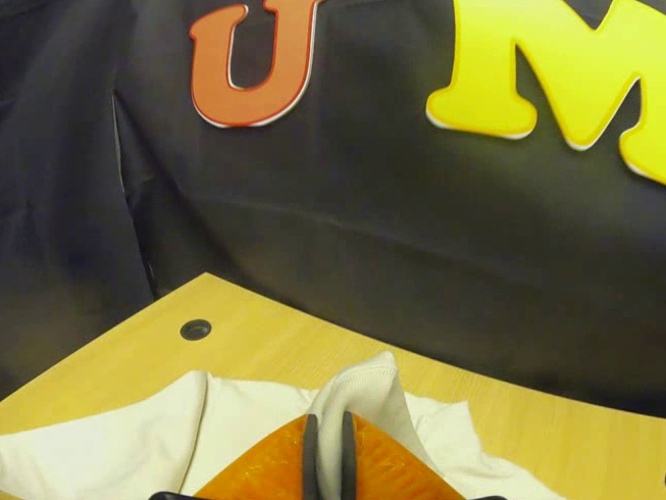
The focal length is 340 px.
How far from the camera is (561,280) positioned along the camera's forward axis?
1.050 feet

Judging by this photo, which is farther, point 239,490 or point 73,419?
point 73,419

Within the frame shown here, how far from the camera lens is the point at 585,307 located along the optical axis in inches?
12.20

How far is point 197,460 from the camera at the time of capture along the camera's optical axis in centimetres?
28.0

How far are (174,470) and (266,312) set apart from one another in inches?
13.87

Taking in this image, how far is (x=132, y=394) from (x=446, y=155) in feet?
1.804

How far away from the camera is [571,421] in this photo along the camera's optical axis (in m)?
0.307

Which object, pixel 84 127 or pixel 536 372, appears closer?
pixel 536 372

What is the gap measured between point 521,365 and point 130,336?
65.1 centimetres

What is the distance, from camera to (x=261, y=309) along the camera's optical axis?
0.579m

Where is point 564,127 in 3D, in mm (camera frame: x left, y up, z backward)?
(-239, 155, -258)

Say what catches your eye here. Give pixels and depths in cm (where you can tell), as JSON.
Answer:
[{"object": "cream garment", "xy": [105, 455], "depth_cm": 25.0}, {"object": "wooden table", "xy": [595, 460]}]

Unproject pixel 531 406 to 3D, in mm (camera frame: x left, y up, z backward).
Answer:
(-282, -239, -348)

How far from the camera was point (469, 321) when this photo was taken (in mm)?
411

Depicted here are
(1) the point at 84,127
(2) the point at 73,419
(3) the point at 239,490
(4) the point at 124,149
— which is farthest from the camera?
(4) the point at 124,149

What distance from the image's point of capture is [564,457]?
0.256m

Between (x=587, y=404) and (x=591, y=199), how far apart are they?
13.56 inches

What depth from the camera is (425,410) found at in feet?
1.171
